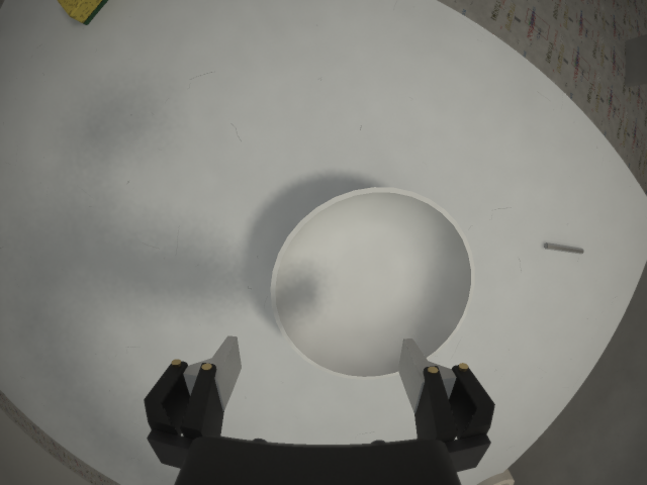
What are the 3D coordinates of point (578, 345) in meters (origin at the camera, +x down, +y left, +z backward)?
(0.128, -0.319, -0.240)

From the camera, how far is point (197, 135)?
188mm

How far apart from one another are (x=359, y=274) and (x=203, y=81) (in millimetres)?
187

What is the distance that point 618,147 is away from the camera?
1037 millimetres

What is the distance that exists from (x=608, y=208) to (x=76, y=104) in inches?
21.68

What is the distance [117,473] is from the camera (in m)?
0.306

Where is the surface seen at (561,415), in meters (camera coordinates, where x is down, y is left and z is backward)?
(0.328, -0.450, -0.336)

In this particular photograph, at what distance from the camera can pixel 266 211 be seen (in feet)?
0.661

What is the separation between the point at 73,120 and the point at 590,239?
52.9 centimetres

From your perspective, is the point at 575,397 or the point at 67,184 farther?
the point at 575,397

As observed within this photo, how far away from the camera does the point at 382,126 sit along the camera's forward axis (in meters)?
0.188

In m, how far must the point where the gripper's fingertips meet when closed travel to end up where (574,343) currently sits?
0.330

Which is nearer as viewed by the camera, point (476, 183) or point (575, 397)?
point (476, 183)

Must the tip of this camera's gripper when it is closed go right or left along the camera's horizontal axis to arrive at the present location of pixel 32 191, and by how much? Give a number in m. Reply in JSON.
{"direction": "left", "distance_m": 0.312}

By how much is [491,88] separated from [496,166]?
0.065 m

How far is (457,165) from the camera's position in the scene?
0.194 metres

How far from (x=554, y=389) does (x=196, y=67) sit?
20.69 inches

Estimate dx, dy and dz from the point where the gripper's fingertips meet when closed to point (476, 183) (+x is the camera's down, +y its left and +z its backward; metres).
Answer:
(-0.105, -0.120, -0.057)

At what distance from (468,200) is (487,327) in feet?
0.399

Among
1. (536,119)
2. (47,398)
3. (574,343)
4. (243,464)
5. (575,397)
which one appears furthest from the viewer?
(575,397)

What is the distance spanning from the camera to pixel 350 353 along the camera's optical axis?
0.671 feet

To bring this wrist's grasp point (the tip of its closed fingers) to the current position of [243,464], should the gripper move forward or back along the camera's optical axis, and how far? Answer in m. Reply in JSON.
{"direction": "back", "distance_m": 0.085}

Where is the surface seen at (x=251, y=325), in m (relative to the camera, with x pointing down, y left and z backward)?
(0.068, 0.059, -0.223)

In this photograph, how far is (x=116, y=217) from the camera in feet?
0.658

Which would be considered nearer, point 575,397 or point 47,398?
point 47,398

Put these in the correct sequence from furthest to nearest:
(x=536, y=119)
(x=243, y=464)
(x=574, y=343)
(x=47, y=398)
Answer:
(x=47, y=398) > (x=574, y=343) > (x=536, y=119) > (x=243, y=464)

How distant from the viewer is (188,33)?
0.547 feet
